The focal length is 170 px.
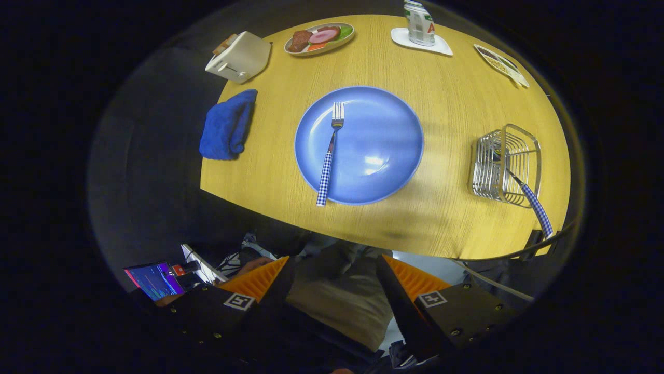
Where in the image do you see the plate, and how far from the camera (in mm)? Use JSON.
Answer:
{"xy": [384, 124], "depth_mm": 241}

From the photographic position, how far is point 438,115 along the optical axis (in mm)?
211

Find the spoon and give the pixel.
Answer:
(537,205)

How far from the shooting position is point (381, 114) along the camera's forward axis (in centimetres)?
23.9

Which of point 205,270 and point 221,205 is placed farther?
point 221,205

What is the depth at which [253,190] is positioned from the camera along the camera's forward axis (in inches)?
13.89

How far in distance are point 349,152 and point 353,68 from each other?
21.5 cm

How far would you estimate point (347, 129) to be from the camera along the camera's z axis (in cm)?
26.3

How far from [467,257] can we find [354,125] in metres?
0.34

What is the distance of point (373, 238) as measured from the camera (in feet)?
0.91

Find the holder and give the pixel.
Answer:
[506,162]

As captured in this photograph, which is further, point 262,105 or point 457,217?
point 262,105

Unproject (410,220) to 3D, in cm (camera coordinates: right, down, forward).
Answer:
(11.9, 4.9, 25.2)

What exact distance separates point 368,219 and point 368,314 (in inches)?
8.36

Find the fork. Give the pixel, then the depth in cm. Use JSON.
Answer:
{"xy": [330, 154], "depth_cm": 25.8}

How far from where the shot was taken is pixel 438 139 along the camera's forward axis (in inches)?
8.58

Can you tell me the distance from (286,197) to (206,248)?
112.4 centimetres

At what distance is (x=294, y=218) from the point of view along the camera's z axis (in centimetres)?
32.7

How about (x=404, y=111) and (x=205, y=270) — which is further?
(x=205, y=270)

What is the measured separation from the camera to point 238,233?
116.0 cm

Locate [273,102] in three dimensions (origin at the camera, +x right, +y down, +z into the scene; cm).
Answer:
(-14.6, -24.4, 32.1)
